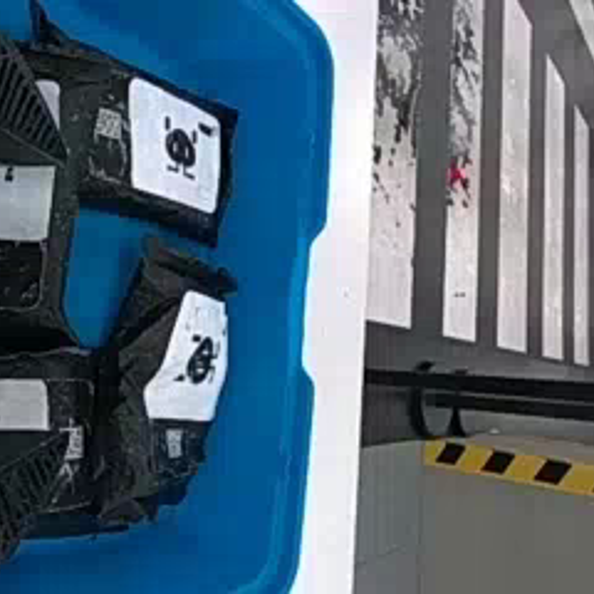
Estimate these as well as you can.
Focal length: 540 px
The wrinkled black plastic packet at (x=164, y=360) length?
~13.3 centimeters

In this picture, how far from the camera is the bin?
~31.6 centimeters

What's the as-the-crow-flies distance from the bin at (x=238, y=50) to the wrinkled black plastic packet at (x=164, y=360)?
~18.8 centimeters

